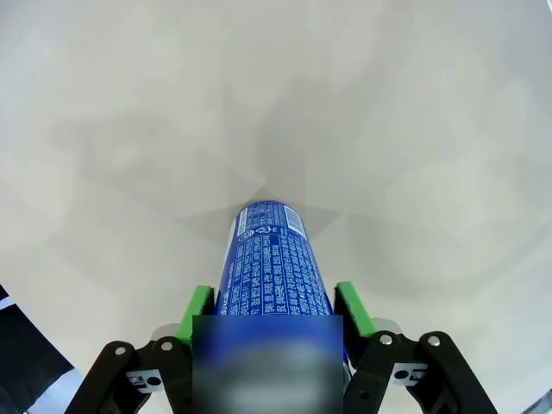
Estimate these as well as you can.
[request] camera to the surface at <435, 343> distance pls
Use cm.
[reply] 9.1 centimetres
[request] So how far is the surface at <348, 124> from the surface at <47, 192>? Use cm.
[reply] 22.6 centimetres
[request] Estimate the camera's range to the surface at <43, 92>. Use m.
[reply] 0.169 metres
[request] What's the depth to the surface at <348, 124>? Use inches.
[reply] 7.5 inches
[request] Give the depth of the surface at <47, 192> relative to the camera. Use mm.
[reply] 195 millimetres
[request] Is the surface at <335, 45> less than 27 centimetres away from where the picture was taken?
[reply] Yes
